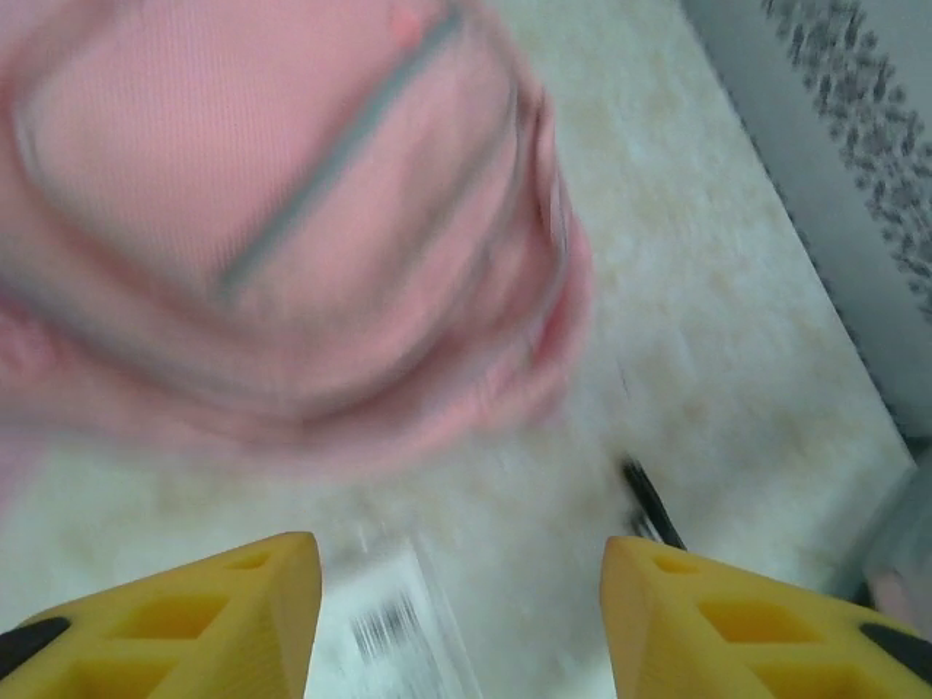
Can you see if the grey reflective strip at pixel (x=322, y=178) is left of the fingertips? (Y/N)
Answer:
Y
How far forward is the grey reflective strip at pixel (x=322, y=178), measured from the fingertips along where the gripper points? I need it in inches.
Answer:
It's 7.4 in.
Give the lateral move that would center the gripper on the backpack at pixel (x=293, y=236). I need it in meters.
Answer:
About 0.070 m to the left, I think.
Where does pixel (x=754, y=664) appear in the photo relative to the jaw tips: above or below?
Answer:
In the photo, pixel (x=754, y=664) is below the jaw tips.
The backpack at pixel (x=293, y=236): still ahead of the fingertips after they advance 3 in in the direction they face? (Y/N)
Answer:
Y
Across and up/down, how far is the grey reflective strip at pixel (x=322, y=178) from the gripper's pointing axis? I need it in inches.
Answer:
Move 2.4 in to the left and 1.2 in up.
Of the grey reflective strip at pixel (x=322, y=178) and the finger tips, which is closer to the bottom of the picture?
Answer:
The finger tips are closer to the bottom edge than the grey reflective strip at pixel (x=322, y=178).
